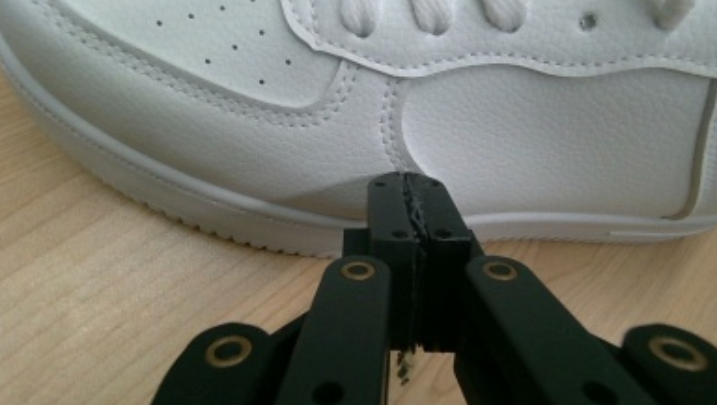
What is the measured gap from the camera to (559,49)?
104 mm

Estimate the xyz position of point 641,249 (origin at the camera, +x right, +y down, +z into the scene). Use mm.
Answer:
(126, 21, 178)

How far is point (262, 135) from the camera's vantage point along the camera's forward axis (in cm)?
10.9

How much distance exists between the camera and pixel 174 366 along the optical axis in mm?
56

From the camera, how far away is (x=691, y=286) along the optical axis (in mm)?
179

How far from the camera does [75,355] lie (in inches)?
4.34

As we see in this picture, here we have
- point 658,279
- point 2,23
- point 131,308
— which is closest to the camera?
point 2,23

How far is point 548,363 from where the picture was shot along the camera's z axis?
0.052m

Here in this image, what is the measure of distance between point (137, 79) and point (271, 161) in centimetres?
3.8

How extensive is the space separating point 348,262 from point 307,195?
1.85 inches

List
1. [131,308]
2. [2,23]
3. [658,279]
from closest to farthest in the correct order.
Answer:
[2,23] → [131,308] → [658,279]

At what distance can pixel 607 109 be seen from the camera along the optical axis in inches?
4.43

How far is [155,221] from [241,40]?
0.064 meters

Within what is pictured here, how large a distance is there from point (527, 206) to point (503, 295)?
3.02 inches

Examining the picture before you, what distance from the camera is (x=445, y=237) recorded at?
0.270 feet

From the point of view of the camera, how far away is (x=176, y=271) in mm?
124

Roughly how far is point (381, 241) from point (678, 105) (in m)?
0.098

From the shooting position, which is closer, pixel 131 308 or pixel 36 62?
pixel 36 62

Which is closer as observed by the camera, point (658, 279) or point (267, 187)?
point (267, 187)

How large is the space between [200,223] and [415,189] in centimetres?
7.0

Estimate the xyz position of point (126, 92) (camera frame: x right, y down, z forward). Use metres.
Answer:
(-0.058, -0.028, 0.101)

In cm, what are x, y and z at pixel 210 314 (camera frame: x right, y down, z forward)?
(-4.5, 3.4, 12.3)

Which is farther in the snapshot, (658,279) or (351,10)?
(658,279)
